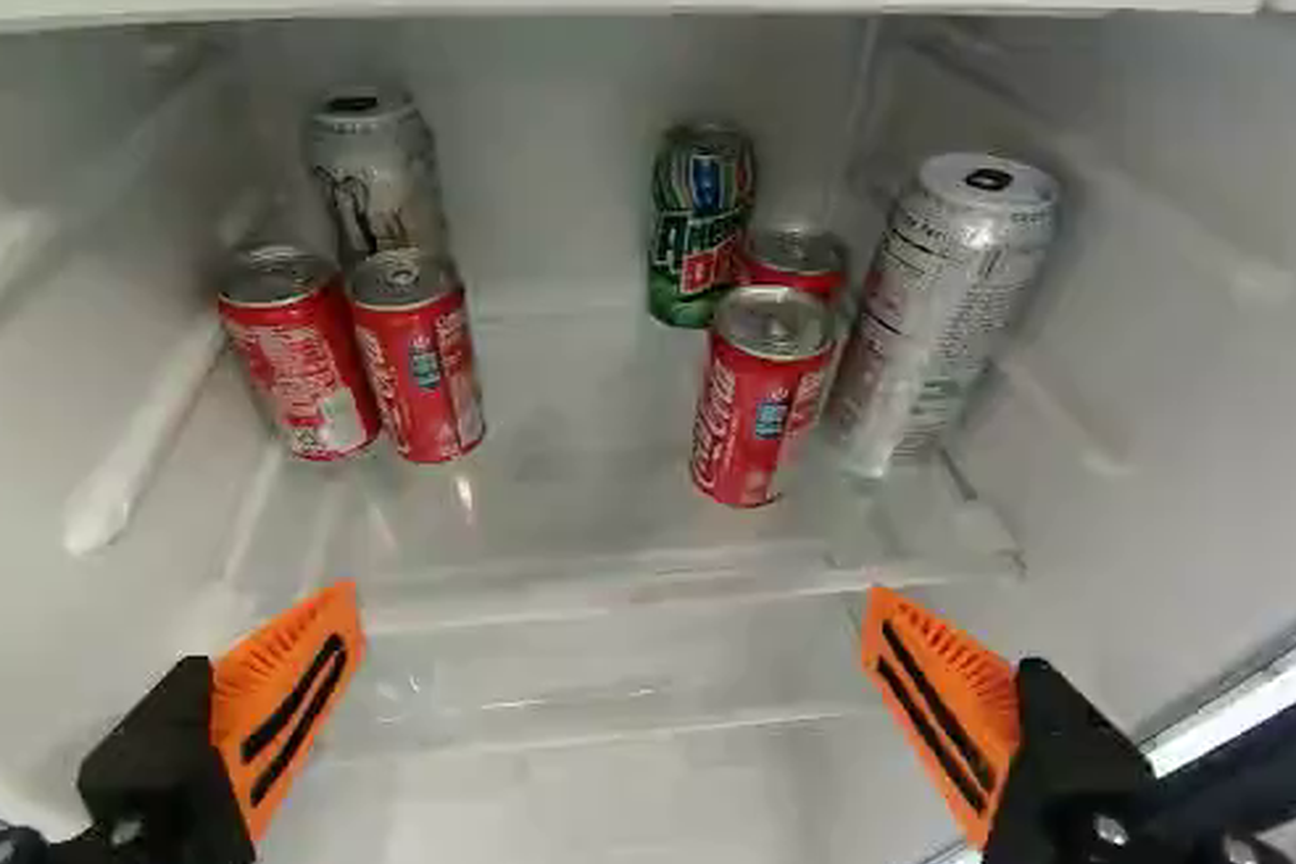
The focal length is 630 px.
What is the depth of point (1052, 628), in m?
0.299
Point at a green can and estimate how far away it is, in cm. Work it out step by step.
Pixel: (696, 233)
Opposite edges: (690, 328), (708, 124)
Apparent size = √((708 − 690)² + (328 − 124)²) = 205 px
Physical size ≈ 12.6 cm
Depth = focal length × physical size ÷ apparent size = 630 × 12.6 ÷ 205 = 38.7 cm
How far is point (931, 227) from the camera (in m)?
0.258
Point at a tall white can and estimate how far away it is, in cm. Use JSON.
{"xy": [941, 312], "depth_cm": 27.3}
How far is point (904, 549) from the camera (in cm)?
34.1
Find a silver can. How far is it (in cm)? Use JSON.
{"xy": [378, 177], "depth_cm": 31.2}
